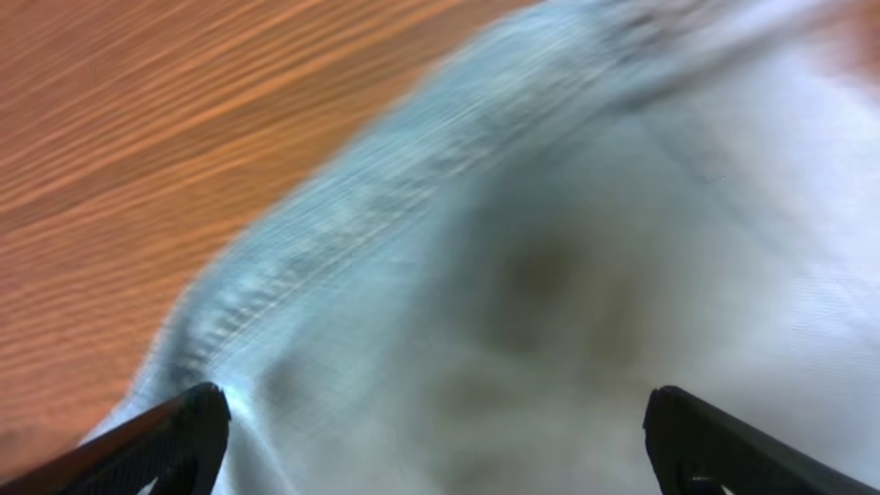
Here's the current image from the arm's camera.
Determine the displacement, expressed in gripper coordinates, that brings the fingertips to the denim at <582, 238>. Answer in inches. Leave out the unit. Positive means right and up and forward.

+1.6, +0.9, +1.6

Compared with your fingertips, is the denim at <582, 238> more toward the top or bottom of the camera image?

top

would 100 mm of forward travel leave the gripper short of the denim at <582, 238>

no

